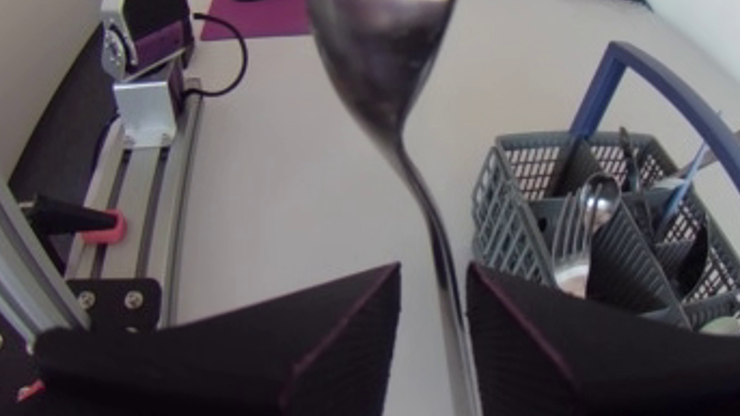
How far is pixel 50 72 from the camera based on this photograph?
183.6 cm

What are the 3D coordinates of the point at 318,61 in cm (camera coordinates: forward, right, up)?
(63.3, -7.2, 19.3)

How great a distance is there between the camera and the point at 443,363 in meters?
0.352

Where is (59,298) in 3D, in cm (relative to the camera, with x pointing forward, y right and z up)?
(21.7, -16.3, -5.2)

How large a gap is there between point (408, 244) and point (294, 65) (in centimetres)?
31.9

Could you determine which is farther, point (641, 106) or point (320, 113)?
point (641, 106)

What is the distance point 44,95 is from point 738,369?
2.370m

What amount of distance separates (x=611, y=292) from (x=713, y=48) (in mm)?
751

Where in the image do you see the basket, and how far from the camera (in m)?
[514, 223], 0.313 m

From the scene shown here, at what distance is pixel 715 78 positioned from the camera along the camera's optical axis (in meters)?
0.698

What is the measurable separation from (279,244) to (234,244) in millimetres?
40

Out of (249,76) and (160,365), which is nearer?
(160,365)

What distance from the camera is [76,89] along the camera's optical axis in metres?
1.936

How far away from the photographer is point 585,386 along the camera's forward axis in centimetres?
3.9

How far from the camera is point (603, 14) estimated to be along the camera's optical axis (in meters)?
0.843

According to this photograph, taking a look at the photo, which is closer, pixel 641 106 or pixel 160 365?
pixel 160 365

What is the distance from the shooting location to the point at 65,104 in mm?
1856

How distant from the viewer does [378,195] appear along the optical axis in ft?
1.543
